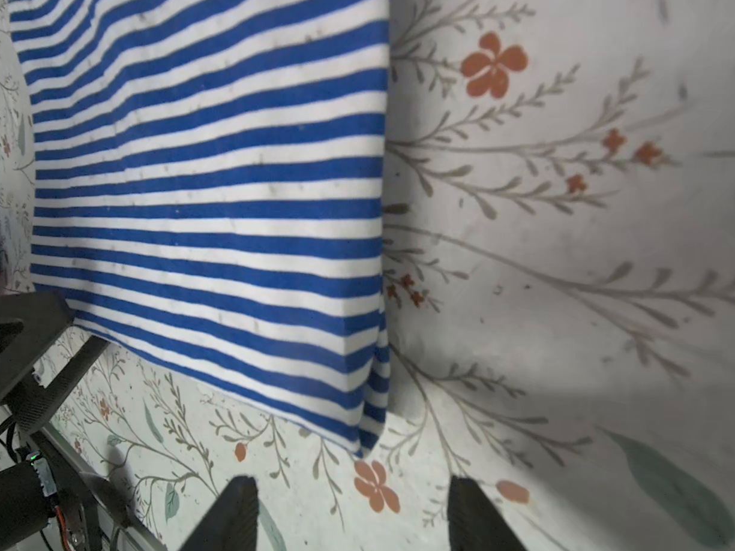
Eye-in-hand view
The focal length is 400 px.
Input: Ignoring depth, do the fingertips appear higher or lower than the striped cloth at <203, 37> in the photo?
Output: lower
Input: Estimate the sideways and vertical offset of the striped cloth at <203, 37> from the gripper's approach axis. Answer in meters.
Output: 0.048 m left and 0.094 m up
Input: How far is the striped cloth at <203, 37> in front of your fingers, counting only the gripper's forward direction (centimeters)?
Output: 8.1 cm
